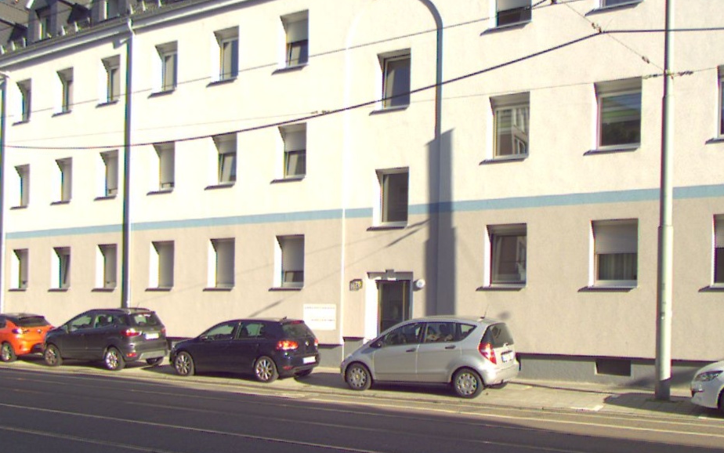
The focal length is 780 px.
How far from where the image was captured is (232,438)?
359 inches

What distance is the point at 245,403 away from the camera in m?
12.7

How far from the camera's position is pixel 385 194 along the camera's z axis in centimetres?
2157

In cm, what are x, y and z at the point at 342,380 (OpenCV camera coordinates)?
(-48, 351, 1818)

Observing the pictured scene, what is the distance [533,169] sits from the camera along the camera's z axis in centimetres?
1907

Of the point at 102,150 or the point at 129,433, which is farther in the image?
the point at 102,150

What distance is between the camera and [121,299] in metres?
25.6

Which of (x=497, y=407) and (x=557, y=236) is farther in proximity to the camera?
(x=557, y=236)

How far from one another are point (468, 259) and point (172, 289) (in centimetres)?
1001

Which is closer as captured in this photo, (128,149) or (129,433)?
(129,433)

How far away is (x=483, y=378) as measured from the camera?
50.7 feet

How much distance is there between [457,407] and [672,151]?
6.71m

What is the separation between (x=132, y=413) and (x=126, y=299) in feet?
49.5

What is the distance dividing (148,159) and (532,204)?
1291 centimetres

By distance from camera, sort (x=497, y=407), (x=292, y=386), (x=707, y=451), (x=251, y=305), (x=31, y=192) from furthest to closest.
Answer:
(x=31, y=192)
(x=251, y=305)
(x=292, y=386)
(x=497, y=407)
(x=707, y=451)

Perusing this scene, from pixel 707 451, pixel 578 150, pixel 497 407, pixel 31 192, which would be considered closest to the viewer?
pixel 707 451

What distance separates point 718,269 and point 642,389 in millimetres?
3152

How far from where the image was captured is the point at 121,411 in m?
11.2

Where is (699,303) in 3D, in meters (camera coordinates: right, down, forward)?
(7.16, 1.62, 16.98)

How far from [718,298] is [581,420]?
673cm

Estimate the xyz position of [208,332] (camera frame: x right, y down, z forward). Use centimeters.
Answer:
(-386, 256, 1927)

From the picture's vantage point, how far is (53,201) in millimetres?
27883

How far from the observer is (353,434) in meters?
9.60
